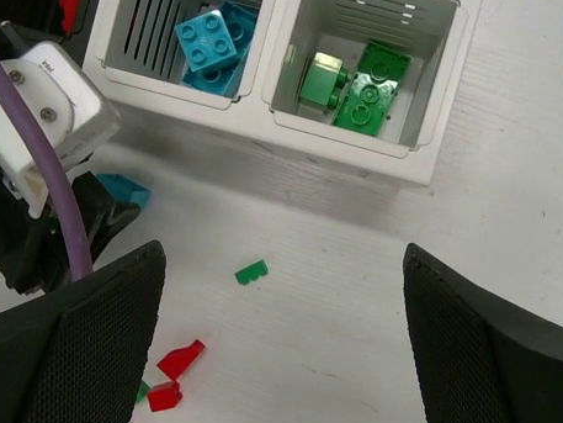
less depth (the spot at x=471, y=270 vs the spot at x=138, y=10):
The spot at x=138, y=10
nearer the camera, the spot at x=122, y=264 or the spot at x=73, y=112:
The spot at x=122, y=264
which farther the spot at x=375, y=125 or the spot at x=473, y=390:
The spot at x=375, y=125
